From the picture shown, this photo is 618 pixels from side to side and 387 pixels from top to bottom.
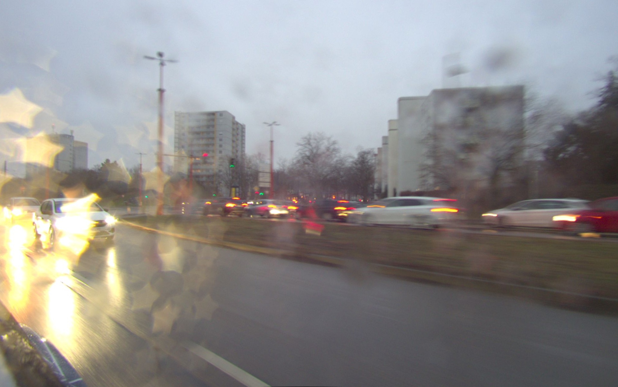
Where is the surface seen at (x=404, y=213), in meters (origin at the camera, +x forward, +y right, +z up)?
(14.28, 4.44, -0.93)

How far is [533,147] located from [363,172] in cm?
2480

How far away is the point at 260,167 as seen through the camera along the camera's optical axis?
4289 cm

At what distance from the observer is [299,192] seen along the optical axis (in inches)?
2250

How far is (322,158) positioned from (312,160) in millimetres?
3164

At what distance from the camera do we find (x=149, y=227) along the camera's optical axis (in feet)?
48.8

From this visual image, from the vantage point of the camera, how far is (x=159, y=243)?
34.5 feet

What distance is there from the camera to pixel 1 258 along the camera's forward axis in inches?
324

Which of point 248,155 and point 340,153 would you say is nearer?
point 248,155

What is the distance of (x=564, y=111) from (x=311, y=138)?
156 feet

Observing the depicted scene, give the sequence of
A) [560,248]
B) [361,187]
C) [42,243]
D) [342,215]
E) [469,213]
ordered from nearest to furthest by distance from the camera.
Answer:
1. [560,248]
2. [42,243]
3. [469,213]
4. [342,215]
5. [361,187]

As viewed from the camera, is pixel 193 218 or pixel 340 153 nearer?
pixel 193 218

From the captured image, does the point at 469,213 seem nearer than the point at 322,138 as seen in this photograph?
Yes

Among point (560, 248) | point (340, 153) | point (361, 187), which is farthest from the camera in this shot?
point (340, 153)

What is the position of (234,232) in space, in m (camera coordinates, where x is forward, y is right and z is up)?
(13.10, -2.86, -1.58)

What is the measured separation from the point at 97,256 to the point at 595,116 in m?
38.7

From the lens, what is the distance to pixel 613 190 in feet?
87.7

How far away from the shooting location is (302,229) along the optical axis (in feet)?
48.1

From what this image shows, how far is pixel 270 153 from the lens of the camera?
153 feet

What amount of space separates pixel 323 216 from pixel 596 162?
2668cm

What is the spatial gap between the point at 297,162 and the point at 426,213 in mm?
59905

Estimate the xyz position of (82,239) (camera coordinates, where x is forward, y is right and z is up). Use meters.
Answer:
(11.14, -7.70, -1.58)

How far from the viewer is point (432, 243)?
33.2 ft
